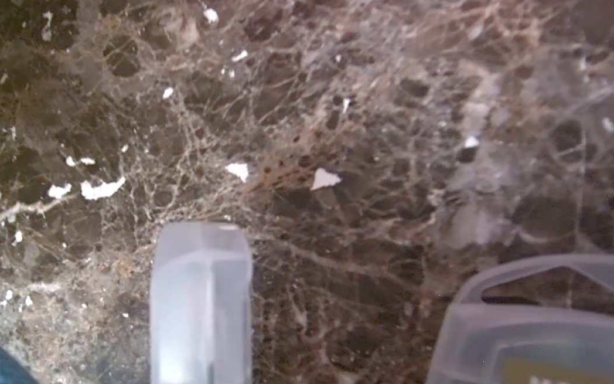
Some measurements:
Say the depth of the spot at [472, 18].

Roughly 131 mm.

What is the true 3D distance from the spot at [352, 155] to the spot at [472, 18]?

My estimate is 45 mm.

Distance of the spot at [187, 107] from the lens?

Roughly 142 mm.

Kindly provide the distance between the spot at [187, 107] and the spot at [64, 286].

approx 83 mm

Give me the depth of the spot at [45, 155].

Its depth is about 150 mm.

Estimate, in the real 3D scene, the distance from the spot at [45, 155] to the spot at [218, 107].

roughly 81 mm

What depth does the camera see the spot at [218, 107] at?

Somewhere near 140 mm.

